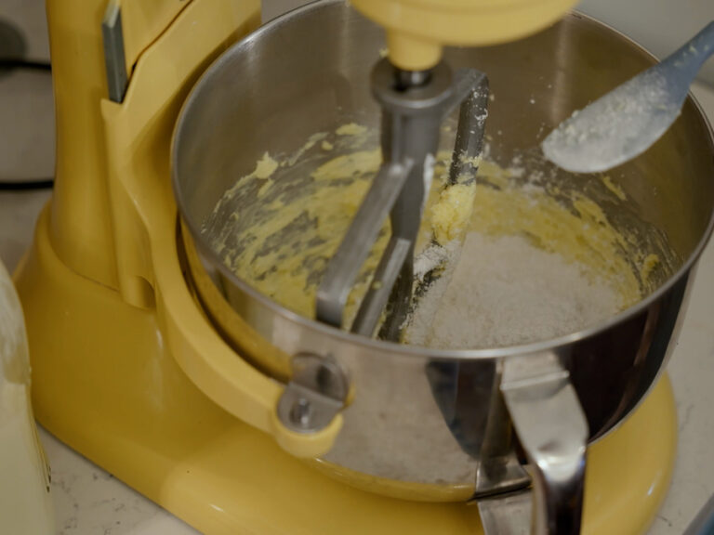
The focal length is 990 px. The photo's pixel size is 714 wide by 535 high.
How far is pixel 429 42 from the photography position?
0.33 meters

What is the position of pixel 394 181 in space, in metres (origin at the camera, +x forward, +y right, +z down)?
(0.38, 0.01, -0.03)

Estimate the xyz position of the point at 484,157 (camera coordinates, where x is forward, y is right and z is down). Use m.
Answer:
(0.61, 0.08, -0.07)

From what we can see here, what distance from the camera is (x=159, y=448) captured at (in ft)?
1.72

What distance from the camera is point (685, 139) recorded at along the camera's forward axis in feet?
1.55

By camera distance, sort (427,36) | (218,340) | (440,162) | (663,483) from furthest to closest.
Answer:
1. (440,162)
2. (663,483)
3. (218,340)
4. (427,36)

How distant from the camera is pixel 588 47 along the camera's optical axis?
1.70 feet

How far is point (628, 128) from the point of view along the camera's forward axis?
429 mm

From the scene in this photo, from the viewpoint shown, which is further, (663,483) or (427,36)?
(663,483)

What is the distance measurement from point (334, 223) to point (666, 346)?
26 centimetres

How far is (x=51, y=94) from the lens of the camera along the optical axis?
76 centimetres

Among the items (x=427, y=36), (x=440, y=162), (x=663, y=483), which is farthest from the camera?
(x=440, y=162)

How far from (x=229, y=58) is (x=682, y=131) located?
8.6 inches

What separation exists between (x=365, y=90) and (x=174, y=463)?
234 millimetres

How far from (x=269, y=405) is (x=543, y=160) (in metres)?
0.27

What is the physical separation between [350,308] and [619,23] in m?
0.35

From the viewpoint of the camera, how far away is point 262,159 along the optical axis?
1.82 ft

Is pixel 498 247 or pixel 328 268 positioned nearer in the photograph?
pixel 328 268

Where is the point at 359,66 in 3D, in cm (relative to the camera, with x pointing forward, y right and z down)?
(55, 0, -11)

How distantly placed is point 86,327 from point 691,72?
333 mm

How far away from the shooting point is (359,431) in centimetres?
41

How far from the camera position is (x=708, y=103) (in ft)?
2.46

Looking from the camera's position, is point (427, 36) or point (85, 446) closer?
point (427, 36)
